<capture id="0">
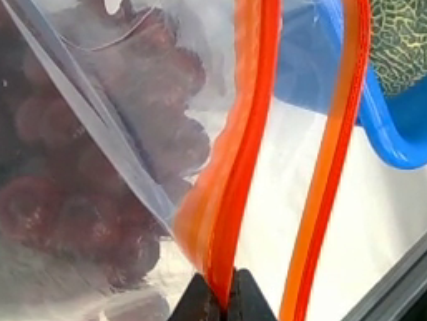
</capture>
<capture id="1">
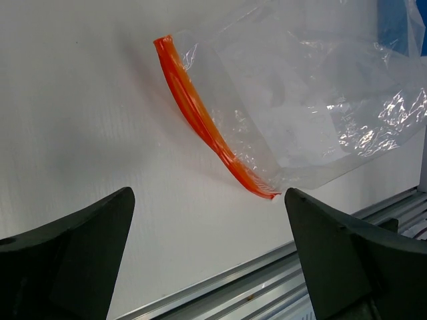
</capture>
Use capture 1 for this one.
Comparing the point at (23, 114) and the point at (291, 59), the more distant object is the point at (291, 59).
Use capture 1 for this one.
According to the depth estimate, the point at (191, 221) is 27.7 cm from the camera.
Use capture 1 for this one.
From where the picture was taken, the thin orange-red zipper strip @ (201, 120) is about 19.4 cm away.
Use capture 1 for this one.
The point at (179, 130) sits 25.5 cm from the camera.
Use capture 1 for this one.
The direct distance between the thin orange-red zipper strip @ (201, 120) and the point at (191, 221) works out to 12.7 cm.
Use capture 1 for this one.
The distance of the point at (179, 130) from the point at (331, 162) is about 27.1 cm.
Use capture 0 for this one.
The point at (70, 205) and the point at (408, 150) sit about 21.3 cm from each other.
